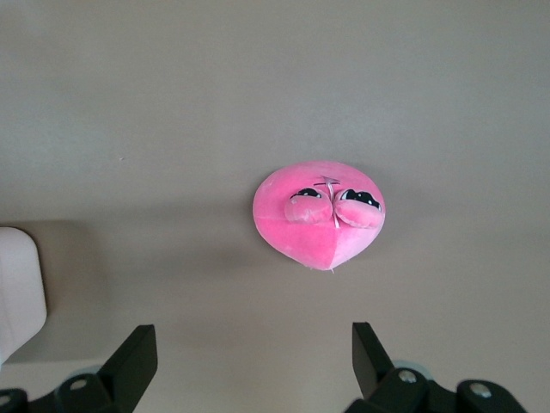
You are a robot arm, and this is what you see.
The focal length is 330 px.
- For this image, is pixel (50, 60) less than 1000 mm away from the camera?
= yes
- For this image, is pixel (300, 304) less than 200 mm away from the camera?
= no
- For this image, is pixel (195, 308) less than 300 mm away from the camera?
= no
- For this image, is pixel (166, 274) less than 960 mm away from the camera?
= yes
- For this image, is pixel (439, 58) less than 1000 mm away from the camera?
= yes
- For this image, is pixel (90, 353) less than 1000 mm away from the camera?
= yes
